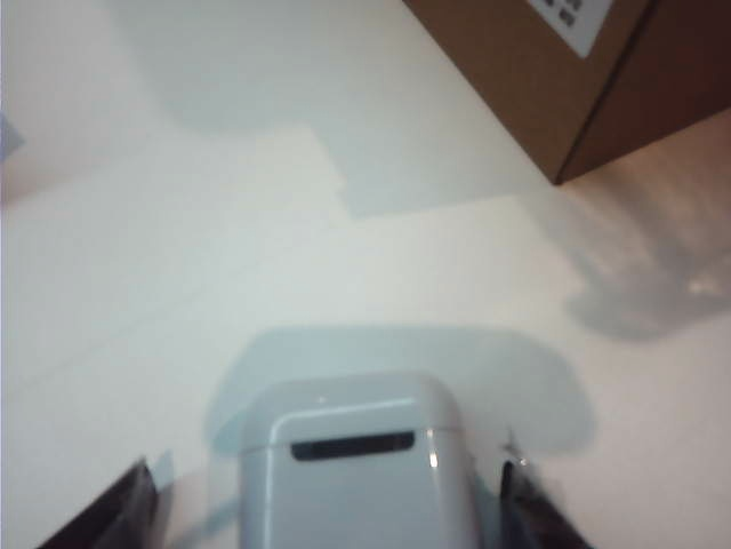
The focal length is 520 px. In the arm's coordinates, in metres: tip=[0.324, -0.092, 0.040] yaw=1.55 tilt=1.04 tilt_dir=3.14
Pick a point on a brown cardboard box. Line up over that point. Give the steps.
Brown cardboard box: at (653, 74)
Spot straight below the gripper: (324, 483)
Offset right in the picture: about 0.073 m
Offset up in the picture: about 0.089 m
Picture right, in the arm's axes = (cos(yaw), sin(yaw)) = (cos(1.55), sin(1.55)) = (0.021, 1.000)
Picture up, in the arm's axes = (-sin(yaw), cos(yaw)) = (-1.000, 0.021)
Move = offset right * picture right + offset up * picture up = 0.073 * (0.021, 1.000) + 0.089 * (-1.000, 0.021) = (-0.087, 0.075) m
Goal = tip + move = (0.324, -0.092) + (-0.087, 0.075) = (0.237, -0.017) m
Length of the move = sqrt((-0.087)^2 + 0.075^2) = 0.115 m
Lined up before the move (within 0.02 m)? 0.115 >= 0.02, so no
